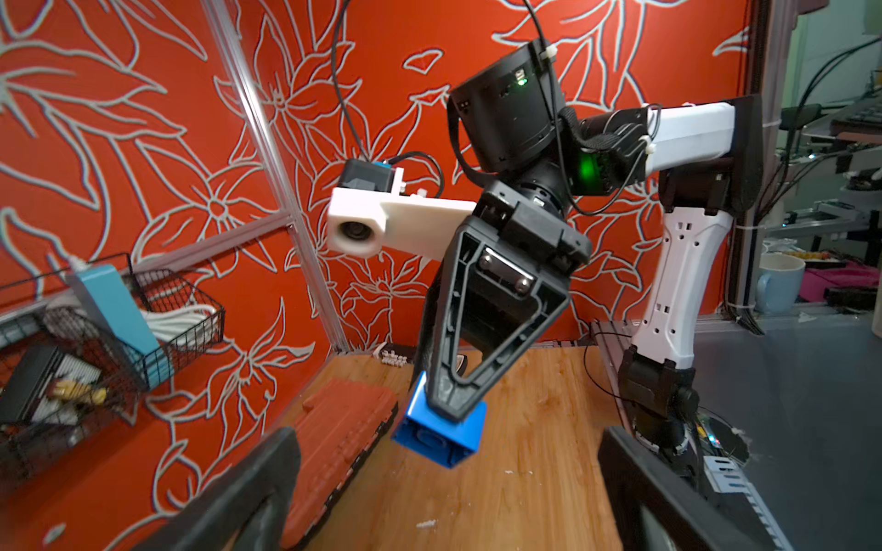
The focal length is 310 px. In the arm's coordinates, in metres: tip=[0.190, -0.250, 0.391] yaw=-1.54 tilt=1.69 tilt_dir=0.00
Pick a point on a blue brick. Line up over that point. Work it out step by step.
Blue brick: pixel (437, 437)
Going straight down, the gripper lands: below the picture
Error right in the picture ≈ -0.009 m
Error up in the picture ≈ 0.025 m
Picture right, in the arm's axes = (cos(yaw), sin(yaw)) = (cos(-1.54), sin(-1.54)) = (0.031, -1.000)
Picture up, in the arm's axes = (-sin(yaw), cos(yaw)) = (1.000, 0.031)
Move = error right × picture right + error up × picture up = -0.009 × (0.031, -1.000) + 0.025 × (1.000, 0.031) = (0.025, 0.010) m
Goal = tip + move = (0.190, -0.250) + (0.025, 0.010) = (0.215, -0.240) m
Distance to move = √(0.025² + 0.010²) = 0.027 m
Lined up before the move (within 0.02 m)? 0.027 ≥ 0.02, so no
